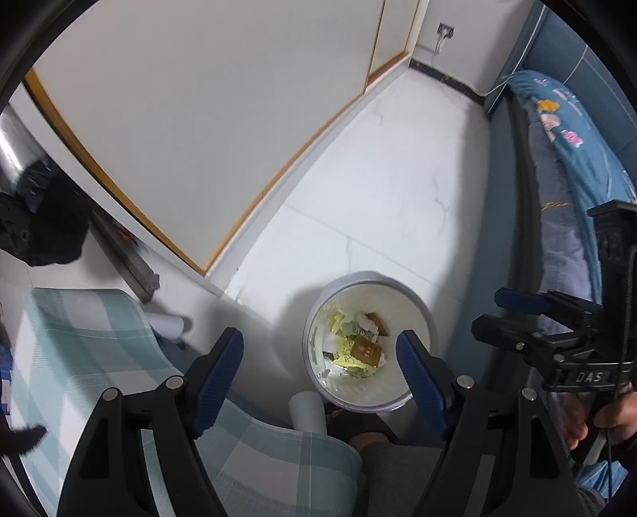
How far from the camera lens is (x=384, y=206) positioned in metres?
0.648

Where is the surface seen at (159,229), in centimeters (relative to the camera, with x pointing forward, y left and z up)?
(27.5, 21.2, 5.7)

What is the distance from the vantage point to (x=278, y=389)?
0.494m

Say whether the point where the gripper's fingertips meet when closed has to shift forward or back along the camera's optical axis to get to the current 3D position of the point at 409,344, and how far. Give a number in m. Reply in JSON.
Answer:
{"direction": "back", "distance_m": 0.035}

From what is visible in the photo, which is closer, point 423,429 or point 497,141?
point 423,429

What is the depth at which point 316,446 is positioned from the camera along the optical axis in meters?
0.251

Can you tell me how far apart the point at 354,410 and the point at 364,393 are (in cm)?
10.1

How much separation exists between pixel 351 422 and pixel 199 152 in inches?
20.43

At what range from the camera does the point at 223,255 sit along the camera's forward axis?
46.6 centimetres

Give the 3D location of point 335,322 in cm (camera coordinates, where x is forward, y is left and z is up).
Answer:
(47.9, -3.2, -10.1)

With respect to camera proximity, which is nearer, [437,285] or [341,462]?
[341,462]

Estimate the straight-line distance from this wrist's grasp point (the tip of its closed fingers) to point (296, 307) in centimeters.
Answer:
42.7

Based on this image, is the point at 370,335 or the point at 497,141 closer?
the point at 370,335

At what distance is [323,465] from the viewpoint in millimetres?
209

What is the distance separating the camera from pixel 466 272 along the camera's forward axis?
0.601 meters

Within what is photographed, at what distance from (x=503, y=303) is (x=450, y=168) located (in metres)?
0.736

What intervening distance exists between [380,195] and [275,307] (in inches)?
16.51

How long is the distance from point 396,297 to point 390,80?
1084 millimetres

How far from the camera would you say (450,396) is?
0.064 metres

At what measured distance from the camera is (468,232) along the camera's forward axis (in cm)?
64.5

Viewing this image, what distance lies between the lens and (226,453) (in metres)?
0.168

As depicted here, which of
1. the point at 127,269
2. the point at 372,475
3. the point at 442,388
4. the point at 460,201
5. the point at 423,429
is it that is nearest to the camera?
the point at 442,388

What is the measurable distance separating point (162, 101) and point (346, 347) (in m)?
0.481

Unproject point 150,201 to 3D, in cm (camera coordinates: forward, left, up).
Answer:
(23.5, 20.2, 8.5)

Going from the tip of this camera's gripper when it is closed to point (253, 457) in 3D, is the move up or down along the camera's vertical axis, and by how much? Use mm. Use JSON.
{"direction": "down", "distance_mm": 149}

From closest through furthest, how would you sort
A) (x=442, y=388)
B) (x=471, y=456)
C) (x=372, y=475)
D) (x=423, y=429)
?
(x=471, y=456)
(x=442, y=388)
(x=372, y=475)
(x=423, y=429)

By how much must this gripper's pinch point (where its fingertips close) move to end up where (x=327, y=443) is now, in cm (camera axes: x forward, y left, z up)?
(13.3, -1.2, -18.9)
